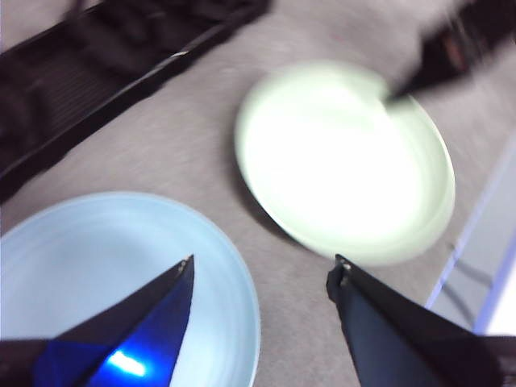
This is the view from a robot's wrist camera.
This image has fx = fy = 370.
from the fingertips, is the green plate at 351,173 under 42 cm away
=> Yep.
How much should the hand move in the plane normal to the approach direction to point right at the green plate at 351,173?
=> 8.7 cm to the right, 3.6 cm down.
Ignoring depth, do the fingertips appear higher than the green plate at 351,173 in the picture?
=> Nope.
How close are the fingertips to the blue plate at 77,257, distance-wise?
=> 20.9 cm.
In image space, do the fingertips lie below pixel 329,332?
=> Nope.
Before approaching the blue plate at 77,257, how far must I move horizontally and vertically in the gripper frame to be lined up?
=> 14.3 cm to the left, 7.3 cm down.
